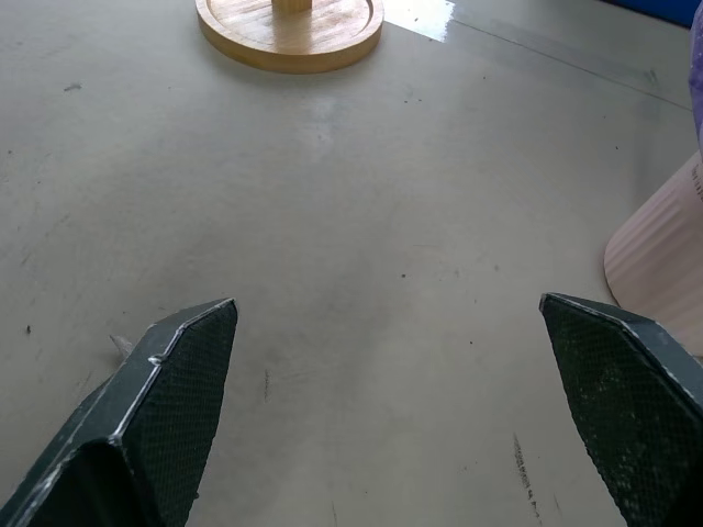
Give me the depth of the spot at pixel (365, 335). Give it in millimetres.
The camera is 169 mm from the spot at pixel (365, 335).
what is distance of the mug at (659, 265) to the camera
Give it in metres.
0.169 m or so.
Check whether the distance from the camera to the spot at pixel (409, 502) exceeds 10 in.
No
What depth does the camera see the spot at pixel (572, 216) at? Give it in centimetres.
I'd say 20.9 cm.
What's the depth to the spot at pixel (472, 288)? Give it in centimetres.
18.4 cm from the camera.
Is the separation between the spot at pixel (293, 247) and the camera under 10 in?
Yes
